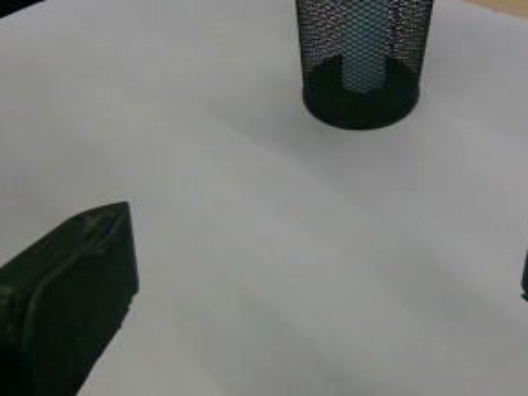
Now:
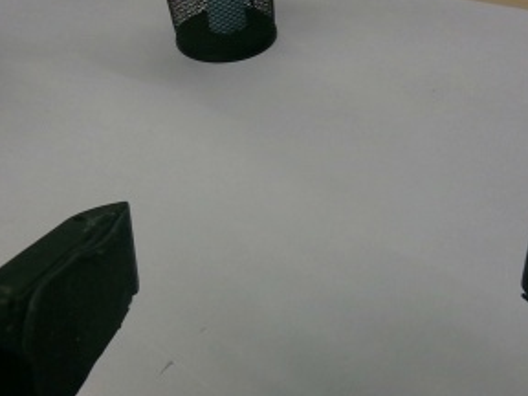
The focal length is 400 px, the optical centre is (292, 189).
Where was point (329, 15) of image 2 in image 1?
[480, 68]
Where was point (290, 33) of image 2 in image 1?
[434, 95]
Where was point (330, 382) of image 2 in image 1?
out of view
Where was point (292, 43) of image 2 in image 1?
[434, 107]
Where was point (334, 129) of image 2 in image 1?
[489, 248]
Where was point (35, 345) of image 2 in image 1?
on the gripper
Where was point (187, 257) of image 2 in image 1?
out of view
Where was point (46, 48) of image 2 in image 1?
[166, 89]
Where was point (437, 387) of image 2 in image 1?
out of view
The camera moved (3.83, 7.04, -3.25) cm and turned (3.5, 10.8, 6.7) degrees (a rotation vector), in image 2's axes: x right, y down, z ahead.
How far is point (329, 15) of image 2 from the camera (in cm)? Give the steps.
In image 1: (480, 68)
Lens distortion: small
Corrected for the turn = (480, 68) rotated by (-3.5, -10.8, -6.7) degrees = (380, 86)
Parallax in y = 86 - 15 = 71 px
Pixels from centre = 86 - 189 = -103 px
Depth = (focal length · move down - pixels from centre · move ahead) / parallax = (400 · 7.04 - (-103) · (-3.25)) / 71 = (2816 - 334.75) / 71 = 2481.25 / 71 = 34.9 cm
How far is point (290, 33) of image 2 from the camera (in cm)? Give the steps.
In image 1: (434, 95)
Lens distortion: small
Corrected for the turn = (434, 95) rotated by (-3.5, -10.8, -6.7) degrees = (343, 113)
Parallax in y = 113 - 33 = 80 px
Pixels from centre = 113 - 189 = -76 px
Depth = (focal length · move down - pixels from centre · move ahead) / parallax = (400 · 7.04 - (-76) · (-3.25)) / 80 = (2816 - 247) / 80 = 2569 / 80 = 32.1 cm
